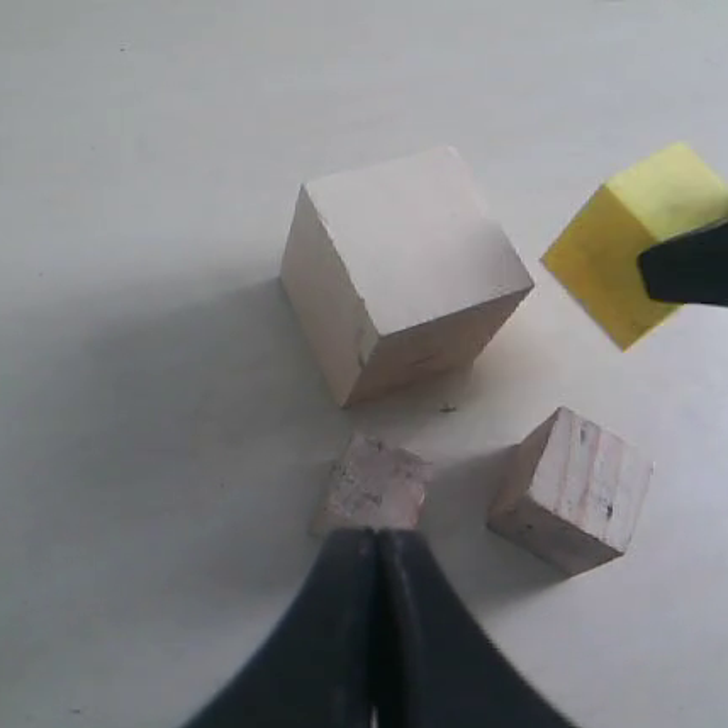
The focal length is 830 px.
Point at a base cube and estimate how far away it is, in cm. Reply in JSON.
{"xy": [403, 275], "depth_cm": 35.3}
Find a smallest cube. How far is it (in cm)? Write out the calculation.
Position in the image: (569, 501)
Edge pixels: (538, 555), (609, 434)
Size in pixels = sqrt((609 - 538)^2 + (555 - 434)^2) = 140 px
Actual size: about 6.6 cm
Distance = focal length * actual size / size in pixels = 830 * 6.6 / 140 = 39.1 cm
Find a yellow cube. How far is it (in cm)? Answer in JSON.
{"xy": [671, 194], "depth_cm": 33.8}
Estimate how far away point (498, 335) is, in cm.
44.8
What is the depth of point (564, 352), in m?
0.453
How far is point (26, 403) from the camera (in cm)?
37.3
